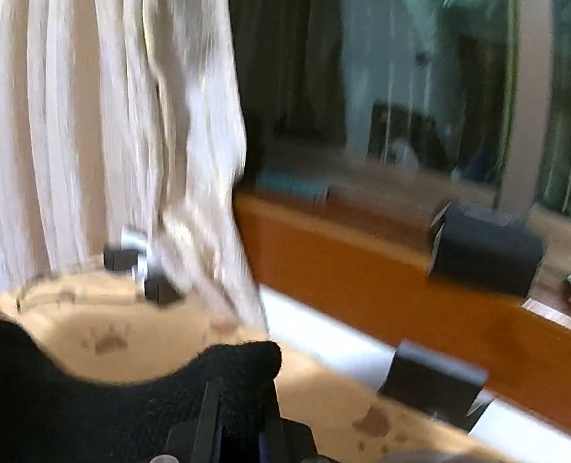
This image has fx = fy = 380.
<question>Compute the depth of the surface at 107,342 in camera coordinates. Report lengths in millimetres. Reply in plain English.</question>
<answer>Its depth is about 426 mm.</answer>
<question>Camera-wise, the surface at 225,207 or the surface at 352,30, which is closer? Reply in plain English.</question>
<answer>The surface at 225,207.</answer>
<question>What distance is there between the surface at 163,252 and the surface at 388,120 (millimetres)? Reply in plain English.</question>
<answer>Close to 369 mm.</answer>
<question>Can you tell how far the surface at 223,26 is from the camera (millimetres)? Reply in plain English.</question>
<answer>I'd say 478 mm.</answer>
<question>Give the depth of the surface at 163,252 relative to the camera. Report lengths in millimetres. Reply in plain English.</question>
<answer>It's roughly 465 mm from the lens.</answer>
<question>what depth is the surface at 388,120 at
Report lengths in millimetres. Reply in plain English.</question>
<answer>I'd estimate 529 mm.</answer>
